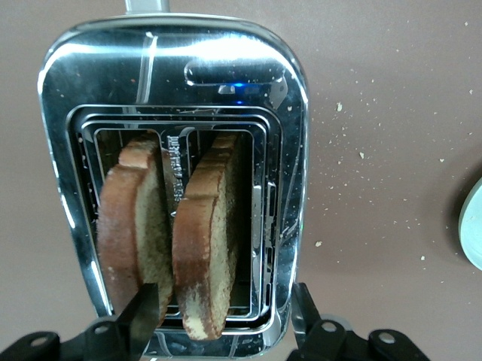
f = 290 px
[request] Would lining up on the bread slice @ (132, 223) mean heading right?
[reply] Nope
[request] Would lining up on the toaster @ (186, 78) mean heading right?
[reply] Nope
